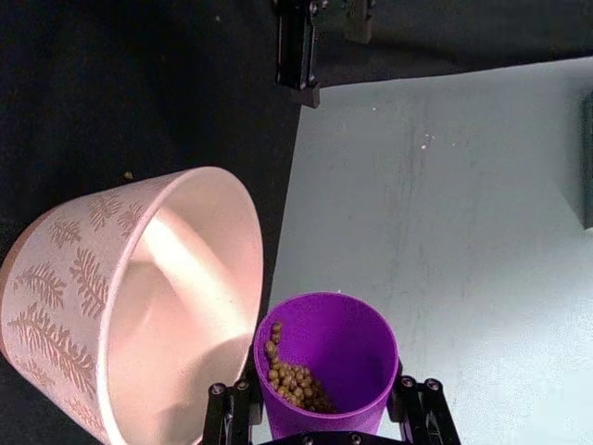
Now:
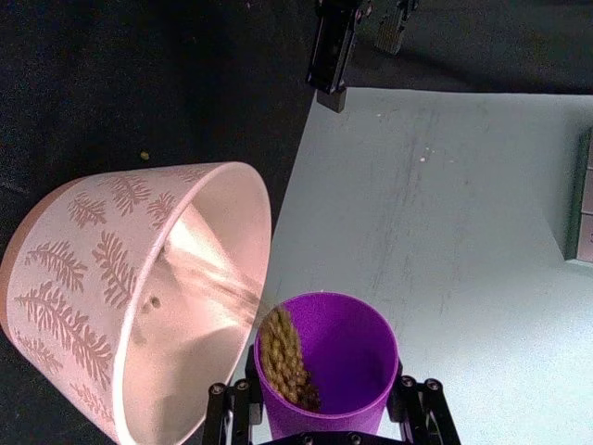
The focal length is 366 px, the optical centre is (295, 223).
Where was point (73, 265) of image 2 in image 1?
[54, 284]
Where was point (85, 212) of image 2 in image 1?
[63, 233]
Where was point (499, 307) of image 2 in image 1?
[522, 286]
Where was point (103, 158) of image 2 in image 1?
[85, 182]
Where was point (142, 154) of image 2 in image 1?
[125, 174]
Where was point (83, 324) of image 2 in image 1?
[66, 338]
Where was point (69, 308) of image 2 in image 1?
[53, 325]
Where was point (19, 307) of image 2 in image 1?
[12, 331]
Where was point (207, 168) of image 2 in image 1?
[176, 175]
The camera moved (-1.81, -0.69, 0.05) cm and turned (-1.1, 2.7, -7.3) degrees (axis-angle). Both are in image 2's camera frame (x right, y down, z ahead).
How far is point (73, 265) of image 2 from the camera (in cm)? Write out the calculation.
In image 1: (54, 284)
Lens distortion: small
Without the rotation = (54, 284) rotated by (1.1, -2.7, 7.3) degrees = (23, 246)
Parallax in x = 23 − 73 = -50 px
Pixels from centre = 23 − 295 = -272 px
Depth = (focal length × move right − pixels from centre × move ahead) / parallax = (366 × (-1.81) − (-272) × 0.05) / (-50) = (-662.46 − (-13.6)) / (-50) = -648.86 / (-50) = 13.0 cm
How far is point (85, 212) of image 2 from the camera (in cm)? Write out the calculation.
In image 1: (63, 233)
Lens distortion: small
Without the rotation = (63, 233) rotated by (1.1, -2.7, 7.3) degrees = (39, 195)
Parallax in x = 39 − 85 = -46 px
Pixels from centre = 39 − 295 = -256 px
Depth = (focal length × move right − pixels from centre × move ahead) / parallax = (366 × (-1.81) − (-256) × 0.05) / (-46) = (-662.46 − (-12.8)) / (-46) = -649.66 / (-46) = 14.1 cm
